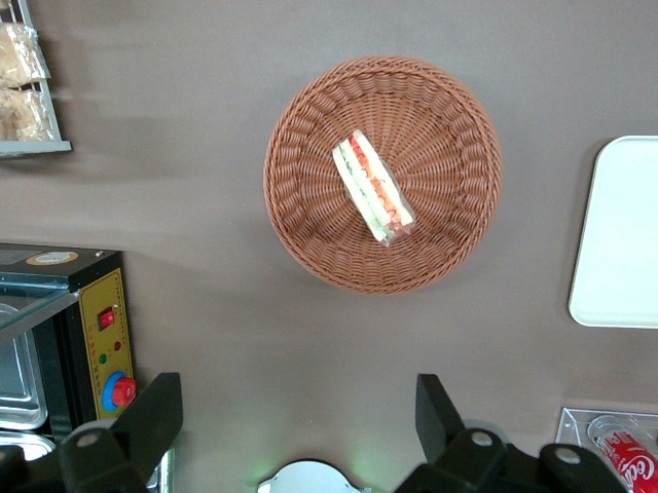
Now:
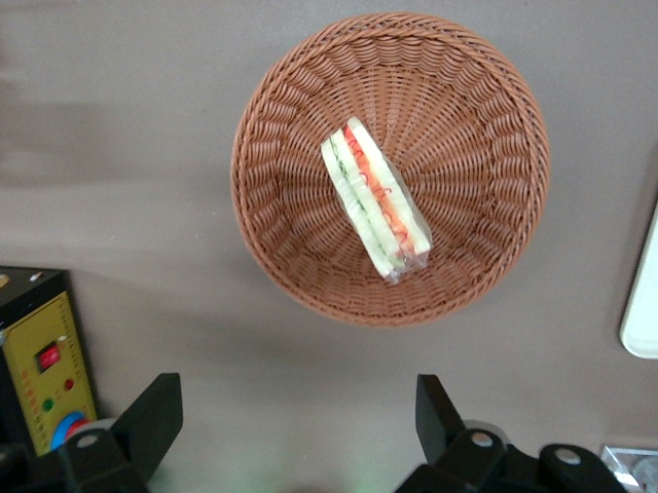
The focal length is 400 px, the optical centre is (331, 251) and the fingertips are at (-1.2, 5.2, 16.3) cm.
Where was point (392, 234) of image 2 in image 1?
[385, 211]
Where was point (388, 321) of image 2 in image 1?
[382, 290]
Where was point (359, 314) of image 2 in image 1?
[359, 284]
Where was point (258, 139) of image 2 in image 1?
[285, 145]
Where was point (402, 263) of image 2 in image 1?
[393, 231]
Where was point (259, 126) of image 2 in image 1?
[287, 135]
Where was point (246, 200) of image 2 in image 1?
[274, 191]
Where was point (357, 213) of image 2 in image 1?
[359, 197]
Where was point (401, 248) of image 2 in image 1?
[392, 220]
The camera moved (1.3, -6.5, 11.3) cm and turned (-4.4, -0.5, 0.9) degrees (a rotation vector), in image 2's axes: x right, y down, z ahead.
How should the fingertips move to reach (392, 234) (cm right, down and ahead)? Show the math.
Match in image 1: (385, 211)
Lens distortion: small
Without the rotation = (385, 211) rotated by (4.4, 0.5, -0.9) degrees = (388, 179)
Parallax in y = 179 − 234 = -55 px
Pixels from centre = 179 − 251 = -72 px
Depth = (focal length × move down − pixels from centre × move ahead) / parallax = (400 × (-6.5) − (-72) × 11.3) / (-55) = (-2600 − (-813.6)) / (-55) = -1786.4 / (-55) = 32.5 cm
Right of the camera = (x − centre x) × depth / focal length = (392 − 331) × 32.5 / 400 = 5.0 cm
Down from the camera = (y − centre y) × depth / focal length = (234 − 251) × 32.5 / 400 = -1.4 cm
From the fingertips = (right, down, depth) − fingertips = (5.0, -1.4, 32.5) − (-1.2, 5.2, 16.3) = (6.2, -6.6, 16.2) cm
Between the fingers? no
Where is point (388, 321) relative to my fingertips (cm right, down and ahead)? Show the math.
Match in image 1: (382, 290)
Lens distortion: small
Without the rotation = (382, 290) rotated by (4.4, 0.5, -0.9) degrees = (386, 258)
Parallax in y = 258 − 321 = -63 px
Pixels from centre = 258 − 251 = 7 px
Depth = (focal length × move down − pixels from centre × move ahead) / parallax = (400 × (-6.5) − 7 × 11.3) / (-63) = (-2600 − 79.1) / (-63) = -2679.1 / (-63) = 42.5 cm
Right of the camera = (x − centre x) × depth / focal length = (388 − 331) × 42.5 / 400 = 6.1 cm
Down from the camera = (y − centre y) × depth / focal length = (321 − 251) × 42.5 / 400 = 7.4 cm
From the fingertips = (right, down, depth) − fingertips = (6.1, 7.4, 42.5) − (-1.2, 5.2, 16.3) = (7.3, 2.2, 26.2) cm
Between the fingers? no
